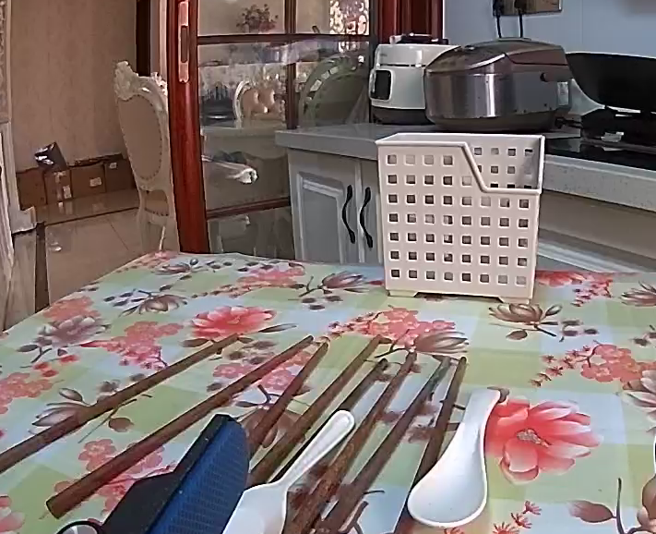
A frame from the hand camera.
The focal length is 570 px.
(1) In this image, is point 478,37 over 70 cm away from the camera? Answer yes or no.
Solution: Yes.
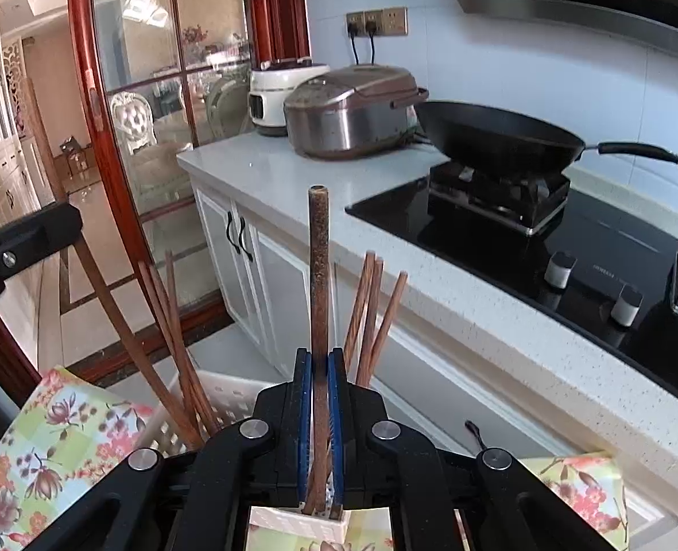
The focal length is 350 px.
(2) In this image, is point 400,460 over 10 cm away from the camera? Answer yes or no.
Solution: No.
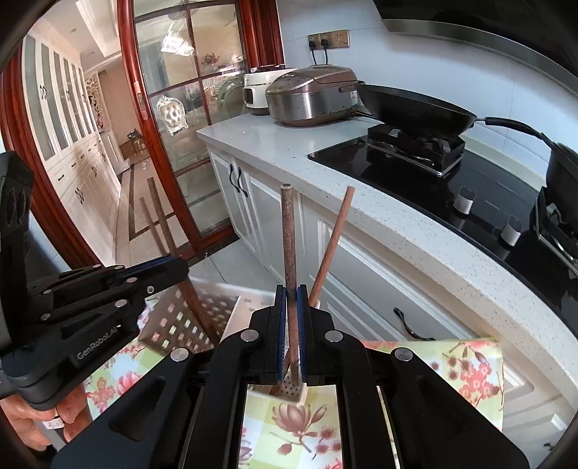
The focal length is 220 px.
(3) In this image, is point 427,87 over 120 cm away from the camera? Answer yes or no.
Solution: No.
